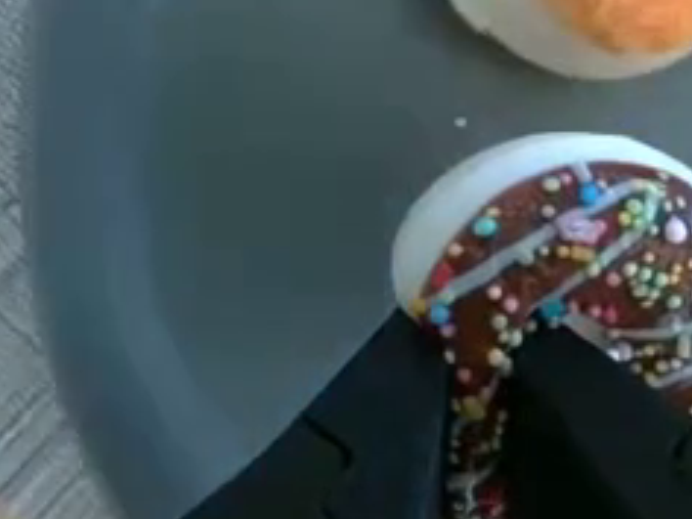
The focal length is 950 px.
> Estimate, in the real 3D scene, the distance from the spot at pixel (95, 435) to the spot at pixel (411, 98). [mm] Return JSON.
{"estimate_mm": 65}
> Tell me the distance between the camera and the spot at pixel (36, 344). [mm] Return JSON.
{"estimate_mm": 136}
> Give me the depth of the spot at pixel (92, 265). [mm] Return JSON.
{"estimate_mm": 126}
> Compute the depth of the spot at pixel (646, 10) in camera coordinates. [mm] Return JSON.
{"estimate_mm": 126}
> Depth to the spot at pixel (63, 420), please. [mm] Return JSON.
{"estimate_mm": 140}
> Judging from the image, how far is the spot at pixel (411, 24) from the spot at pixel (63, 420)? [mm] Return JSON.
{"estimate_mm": 77}
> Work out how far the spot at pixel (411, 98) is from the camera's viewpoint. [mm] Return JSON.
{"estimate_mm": 140}
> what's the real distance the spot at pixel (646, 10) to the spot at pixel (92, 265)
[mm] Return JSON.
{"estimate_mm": 82}
